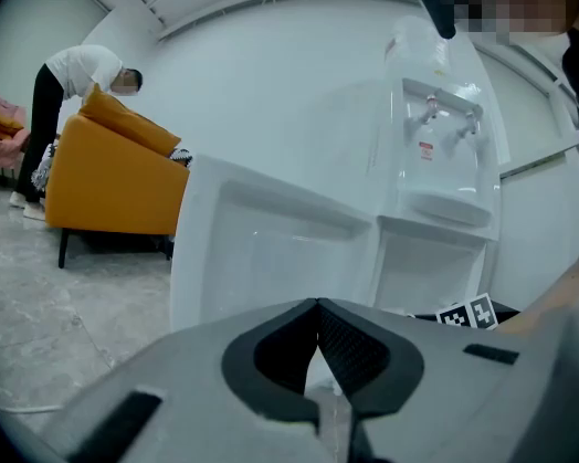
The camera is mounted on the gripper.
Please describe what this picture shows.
A gripper is in front of a white water dispenser with its lower compartment door open, while a person bends over behind an orange armchair in the background.

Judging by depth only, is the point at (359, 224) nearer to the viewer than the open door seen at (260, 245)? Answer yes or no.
no

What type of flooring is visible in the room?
Grey tiled flooring.

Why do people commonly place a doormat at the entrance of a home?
A doormat allows people to wipe dirt and moisture from their shoes before entering.

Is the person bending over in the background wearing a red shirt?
No, the shirt is white.

